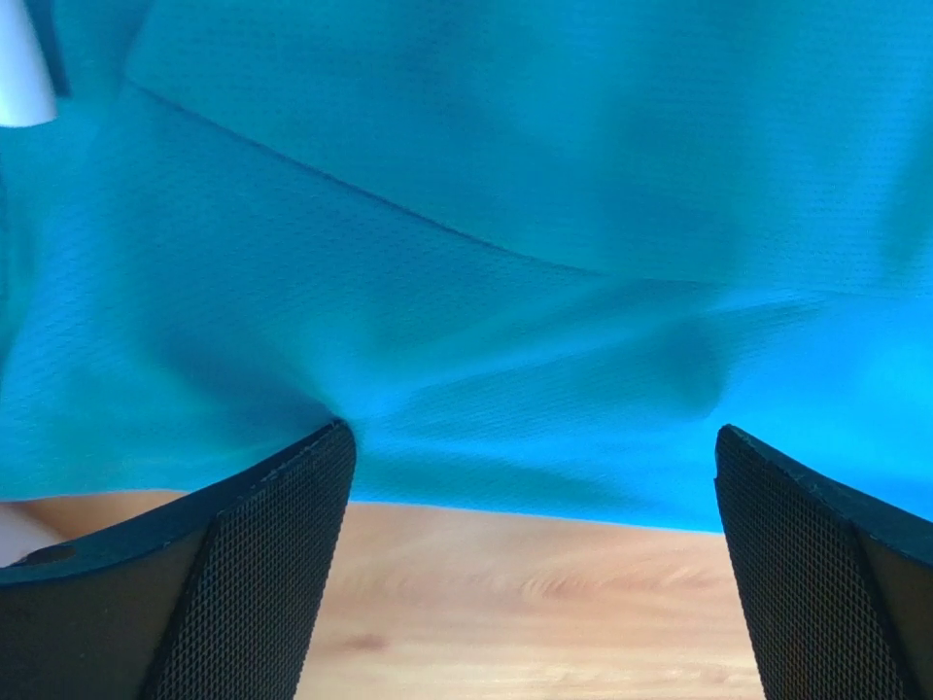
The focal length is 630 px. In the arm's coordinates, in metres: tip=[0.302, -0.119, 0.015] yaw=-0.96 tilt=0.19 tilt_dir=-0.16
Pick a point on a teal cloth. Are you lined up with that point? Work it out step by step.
Teal cloth: at (562, 262)
Going straight down, the gripper lands at: (528, 412)
Error right in the image ≈ 0.007 m
Error up in the image ≈ 0.043 m
Image right, in the arm's axes = (cos(yaw), sin(yaw)) = (cos(-0.96), sin(-0.96)) = (0.574, -0.819)
Image up, in the arm's axes = (-sin(yaw), cos(yaw)) = (0.819, 0.574)
Move = error right × image right + error up × image up = 0.007 × (0.574, -0.819) + 0.043 × (0.819, 0.574) = (0.039, 0.019) m
Goal = tip + move = (0.302, -0.119) + (0.039, 0.019) = (0.341, -0.100) m
Distance to move = √(0.039² + 0.019²) = 0.043 m
Lined up (within 0.02 m)? 0.043 ≥ 0.02, so no
